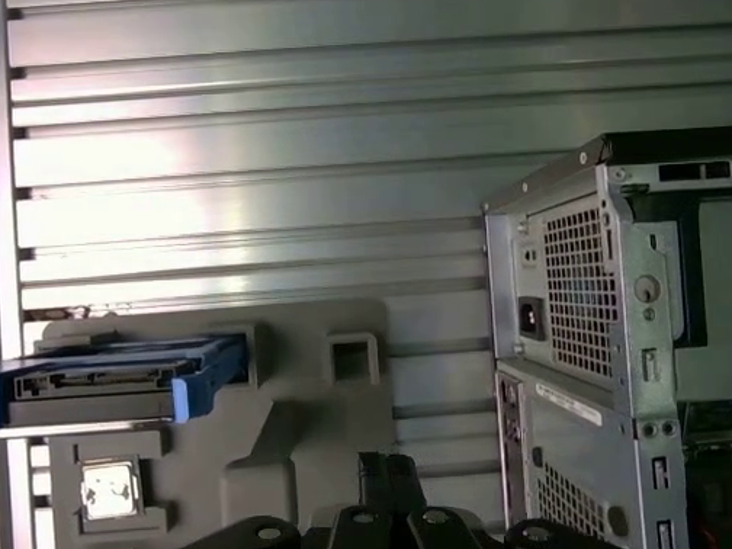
is the spot at pixel x=330, y=26 behind the spot at pixel x=613, y=500 depth-wise
(Y/N) Answer: Y.
Find the depth of the spot at pixel x=484, y=132. In cm, please. A rough figure will do. Answer: 38 cm.
Find the distance between the spot at pixel x=577, y=135 and the camera. In cm, please. A rough figure will do. Answer: 38 cm.
80 cm: is the spot at pixel x=320, y=459 farther than that from the camera? (Y/N) Answer: N.
What depth would a depth sensor at the camera report for the spot at pixel x=466, y=169 (cm)? A rough figure will do. Answer: 38 cm.
What's the length of the vector from the spot at pixel x=613, y=500 to the spot at pixel x=330, y=26 (cm)? A rough figure will do. Answer: 32 cm.
